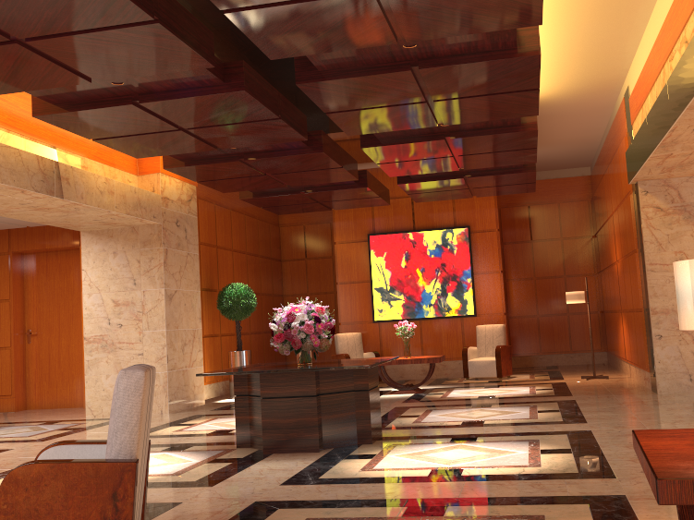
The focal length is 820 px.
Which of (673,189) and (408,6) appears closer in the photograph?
(408,6)

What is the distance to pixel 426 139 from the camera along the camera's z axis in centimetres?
999

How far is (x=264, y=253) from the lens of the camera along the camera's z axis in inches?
692

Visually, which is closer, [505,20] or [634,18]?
[505,20]

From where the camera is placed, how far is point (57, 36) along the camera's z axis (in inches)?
232

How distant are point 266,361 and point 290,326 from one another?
31.5ft

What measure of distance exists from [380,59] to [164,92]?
6.78 ft

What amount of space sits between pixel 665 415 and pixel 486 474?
3404mm

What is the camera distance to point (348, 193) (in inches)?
534

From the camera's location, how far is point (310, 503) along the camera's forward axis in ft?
16.9

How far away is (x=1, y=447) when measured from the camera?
9.05 m

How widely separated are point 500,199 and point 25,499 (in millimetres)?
15255

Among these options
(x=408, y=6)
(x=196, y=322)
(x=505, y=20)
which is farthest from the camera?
(x=196, y=322)

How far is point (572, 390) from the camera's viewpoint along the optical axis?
11598mm

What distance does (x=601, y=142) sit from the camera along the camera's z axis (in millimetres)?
14796

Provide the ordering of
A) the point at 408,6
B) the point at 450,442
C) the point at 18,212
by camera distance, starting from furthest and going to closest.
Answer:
the point at 18,212 > the point at 450,442 > the point at 408,6

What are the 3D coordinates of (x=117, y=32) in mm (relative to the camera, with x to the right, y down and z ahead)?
(-1643, -1631, 5869)

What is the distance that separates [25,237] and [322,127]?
5485mm

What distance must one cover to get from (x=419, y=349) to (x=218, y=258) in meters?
4.19

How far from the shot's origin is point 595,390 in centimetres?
1139

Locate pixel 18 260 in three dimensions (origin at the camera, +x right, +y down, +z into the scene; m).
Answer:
(-5.64, 0.01, 14.13)

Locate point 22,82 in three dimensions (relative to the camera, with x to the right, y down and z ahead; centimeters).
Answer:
(-272, -149, 687)

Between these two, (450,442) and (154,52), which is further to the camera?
(450,442)
